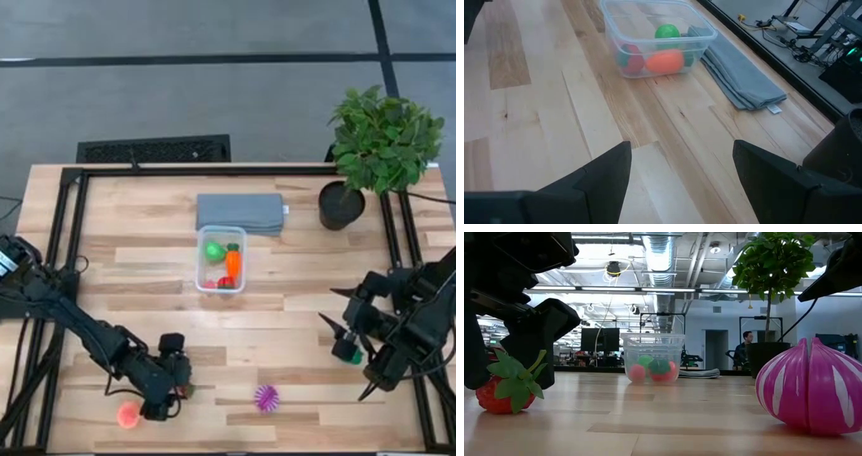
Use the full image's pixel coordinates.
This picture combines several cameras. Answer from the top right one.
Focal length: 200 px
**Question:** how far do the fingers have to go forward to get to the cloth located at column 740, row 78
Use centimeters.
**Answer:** 30.3

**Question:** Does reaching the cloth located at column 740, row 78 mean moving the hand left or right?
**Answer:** right

